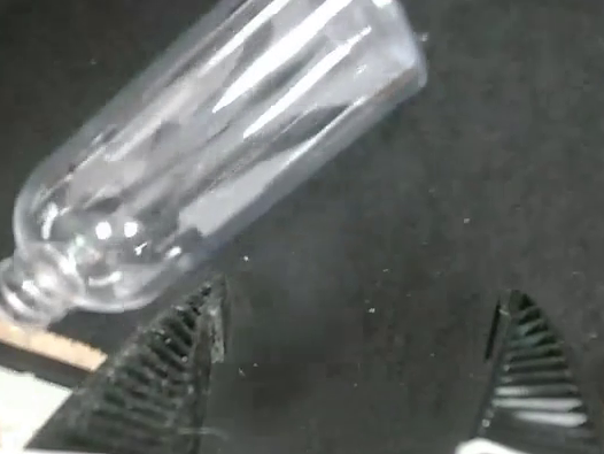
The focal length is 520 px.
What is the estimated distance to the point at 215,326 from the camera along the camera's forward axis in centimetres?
11.7

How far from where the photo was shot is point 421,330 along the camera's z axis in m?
0.167

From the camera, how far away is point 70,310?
0.151 meters

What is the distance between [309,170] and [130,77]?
0.172 ft

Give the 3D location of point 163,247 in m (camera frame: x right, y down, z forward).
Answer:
(-0.038, 0.006, 0.143)

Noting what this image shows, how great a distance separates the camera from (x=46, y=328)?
5.97 inches

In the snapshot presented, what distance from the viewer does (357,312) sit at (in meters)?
0.162

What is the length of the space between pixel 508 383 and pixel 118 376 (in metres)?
0.070

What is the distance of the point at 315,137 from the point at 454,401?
0.337 ft

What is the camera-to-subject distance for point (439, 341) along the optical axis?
0.555 feet

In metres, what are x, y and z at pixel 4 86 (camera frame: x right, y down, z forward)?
(-0.074, -0.035, 0.127)

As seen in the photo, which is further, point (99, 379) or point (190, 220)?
point (190, 220)

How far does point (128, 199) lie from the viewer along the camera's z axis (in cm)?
13.6

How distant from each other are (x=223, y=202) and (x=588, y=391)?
3.68 inches

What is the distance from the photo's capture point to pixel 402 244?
0.156 m

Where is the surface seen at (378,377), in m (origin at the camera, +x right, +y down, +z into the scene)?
(0.025, 0.049, 0.171)

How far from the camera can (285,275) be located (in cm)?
15.5

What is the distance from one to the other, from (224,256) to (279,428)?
6.4 centimetres

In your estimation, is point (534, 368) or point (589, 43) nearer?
point (534, 368)

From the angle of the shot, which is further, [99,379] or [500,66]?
[500,66]

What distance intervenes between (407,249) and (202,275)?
0.061 meters
